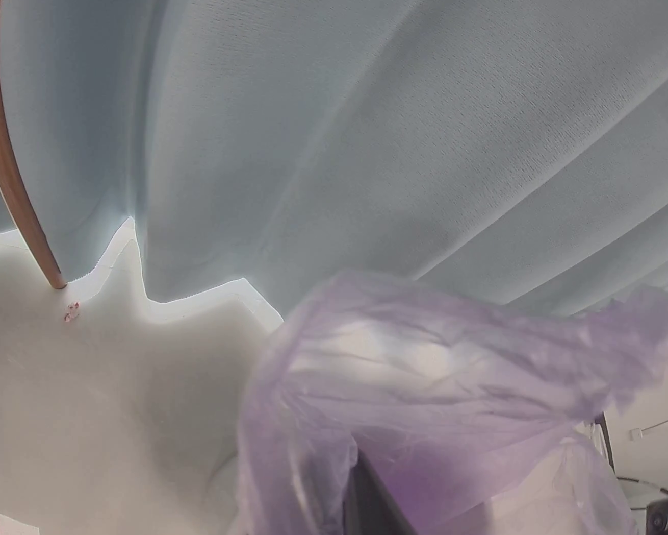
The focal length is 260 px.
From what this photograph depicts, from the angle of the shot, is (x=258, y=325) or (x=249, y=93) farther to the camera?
(x=258, y=325)

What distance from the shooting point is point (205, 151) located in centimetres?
17.9

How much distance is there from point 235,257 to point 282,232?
7.3 cm

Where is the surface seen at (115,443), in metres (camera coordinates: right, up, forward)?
(-0.253, -0.189, 0.201)

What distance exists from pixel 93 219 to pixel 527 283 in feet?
1.71

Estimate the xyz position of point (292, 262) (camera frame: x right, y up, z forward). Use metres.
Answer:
(-0.051, 0.007, 0.322)

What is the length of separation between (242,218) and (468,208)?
218 mm

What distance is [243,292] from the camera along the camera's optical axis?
1.350 ft

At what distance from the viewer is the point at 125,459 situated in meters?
0.20

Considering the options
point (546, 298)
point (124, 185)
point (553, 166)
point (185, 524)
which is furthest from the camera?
point (546, 298)

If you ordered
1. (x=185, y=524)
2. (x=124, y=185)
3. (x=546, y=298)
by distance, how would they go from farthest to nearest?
(x=546, y=298), (x=124, y=185), (x=185, y=524)

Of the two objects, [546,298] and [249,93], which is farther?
[546,298]

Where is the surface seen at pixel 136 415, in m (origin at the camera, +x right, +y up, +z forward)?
(-0.237, -0.166, 0.234)

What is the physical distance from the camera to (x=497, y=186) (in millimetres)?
166

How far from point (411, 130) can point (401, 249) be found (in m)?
0.10

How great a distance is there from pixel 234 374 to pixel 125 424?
0.16m

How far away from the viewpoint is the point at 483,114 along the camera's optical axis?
159 mm

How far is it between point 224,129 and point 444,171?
0.16m

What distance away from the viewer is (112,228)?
1.001 feet

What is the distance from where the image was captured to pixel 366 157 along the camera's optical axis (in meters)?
0.22

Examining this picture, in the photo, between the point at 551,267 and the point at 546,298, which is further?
the point at 546,298

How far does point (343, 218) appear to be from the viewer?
0.26m

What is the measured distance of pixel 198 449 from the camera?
0.817 feet
